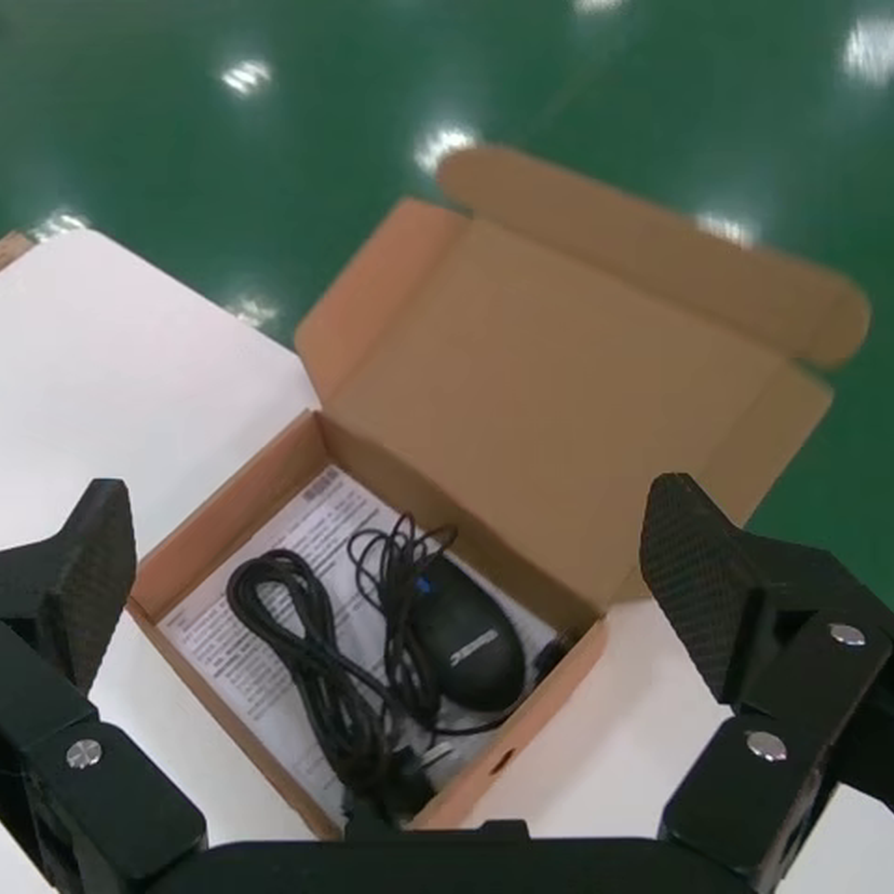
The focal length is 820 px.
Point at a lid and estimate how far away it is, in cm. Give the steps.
Pixel: (550, 339)
Endpoints: (396, 209), (772, 480)
Apparent size = √((772 − 396)² + (480 − 209)²) = 463 px
Physical size ≈ 27.8 cm
Depth = focal length × physical size ÷ apparent size = 820 × 27.8 ÷ 463 = 49.2 cm
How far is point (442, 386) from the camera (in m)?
0.518
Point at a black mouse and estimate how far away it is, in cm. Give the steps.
Pixel: (468, 637)
Endpoints: (426, 654), (508, 617)
Apparent size = √((508 − 426)² + (654 − 617)²) = 90 px
Physical size ≈ 5.1 cm
Depth = focal length × physical size ÷ apparent size = 820 × 5.1 ÷ 90 = 46.5 cm
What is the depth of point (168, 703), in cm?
52.4
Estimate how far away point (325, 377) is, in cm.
54.1
